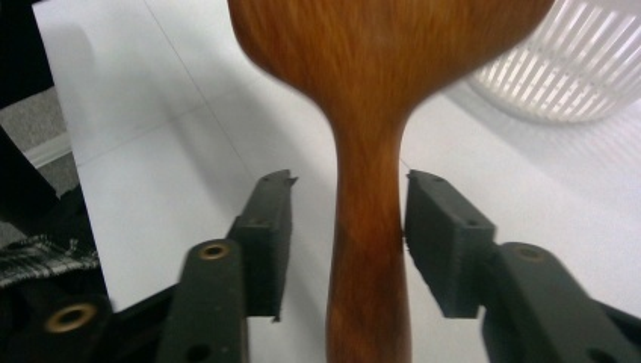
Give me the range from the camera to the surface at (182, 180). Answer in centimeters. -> Estimated at 23.1 cm.
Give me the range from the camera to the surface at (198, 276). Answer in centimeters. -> Estimated at 6.4 cm.
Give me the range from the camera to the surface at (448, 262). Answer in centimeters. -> Estimated at 7.6 cm.
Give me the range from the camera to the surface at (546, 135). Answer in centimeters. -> Estimated at 22.5 cm.
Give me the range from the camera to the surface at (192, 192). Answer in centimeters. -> Estimated at 22.5 cm.
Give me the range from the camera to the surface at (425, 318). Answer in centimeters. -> Estimated at 17.4 cm.
